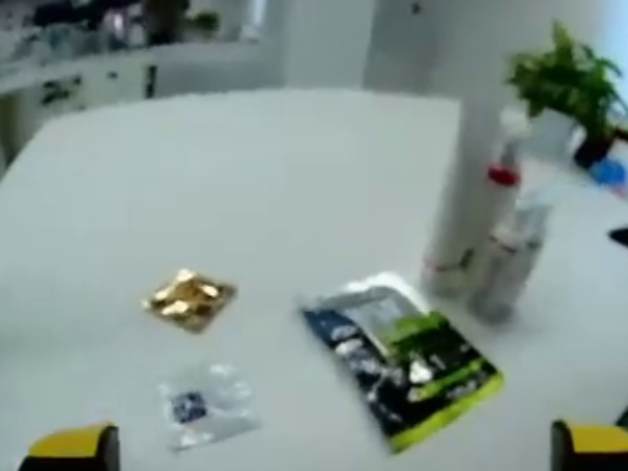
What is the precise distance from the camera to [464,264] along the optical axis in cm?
34.9

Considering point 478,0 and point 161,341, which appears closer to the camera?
point 161,341

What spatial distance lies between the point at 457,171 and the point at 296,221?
217mm

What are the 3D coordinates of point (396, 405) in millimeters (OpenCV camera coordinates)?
(58, 118, 243)

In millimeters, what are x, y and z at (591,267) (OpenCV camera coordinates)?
(389, 37, 429)

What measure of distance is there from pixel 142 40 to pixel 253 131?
410.0 cm

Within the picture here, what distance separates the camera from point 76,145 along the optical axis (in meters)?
0.66

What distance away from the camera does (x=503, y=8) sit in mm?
2109

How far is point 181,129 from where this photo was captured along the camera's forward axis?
29.16 inches

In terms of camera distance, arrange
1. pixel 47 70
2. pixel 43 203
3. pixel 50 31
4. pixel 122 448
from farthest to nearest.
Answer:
pixel 50 31 > pixel 47 70 > pixel 43 203 > pixel 122 448

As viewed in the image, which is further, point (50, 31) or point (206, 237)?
point (50, 31)

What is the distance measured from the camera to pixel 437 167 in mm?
663

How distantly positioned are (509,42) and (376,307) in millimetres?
2666

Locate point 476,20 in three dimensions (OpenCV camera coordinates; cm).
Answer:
(119.9, -164.0, 233.9)

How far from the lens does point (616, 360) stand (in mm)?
283

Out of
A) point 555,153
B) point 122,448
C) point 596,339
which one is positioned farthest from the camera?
point 555,153

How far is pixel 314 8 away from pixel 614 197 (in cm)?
242.6

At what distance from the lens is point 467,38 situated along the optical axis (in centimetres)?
245.7

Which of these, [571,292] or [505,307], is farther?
[571,292]

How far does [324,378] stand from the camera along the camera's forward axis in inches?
10.39

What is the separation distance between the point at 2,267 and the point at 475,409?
0.50m

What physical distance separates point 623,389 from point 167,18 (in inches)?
163.10

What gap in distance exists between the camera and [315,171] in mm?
589
